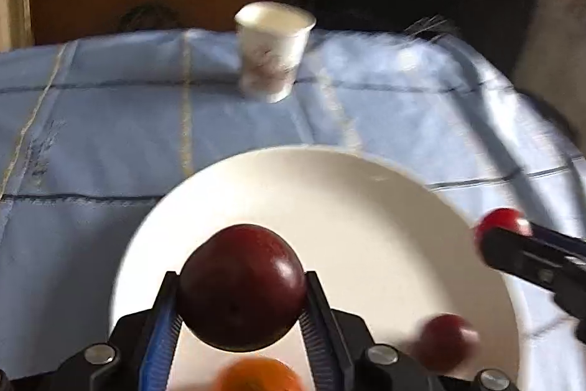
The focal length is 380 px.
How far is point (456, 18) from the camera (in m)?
1.120
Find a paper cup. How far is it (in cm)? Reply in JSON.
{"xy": [274, 32], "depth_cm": 33.1}
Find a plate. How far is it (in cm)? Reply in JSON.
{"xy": [392, 254], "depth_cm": 26.4}
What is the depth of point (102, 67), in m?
0.410
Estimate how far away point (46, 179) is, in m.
0.289
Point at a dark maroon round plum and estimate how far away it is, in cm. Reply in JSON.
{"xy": [243, 288], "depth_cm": 10.1}
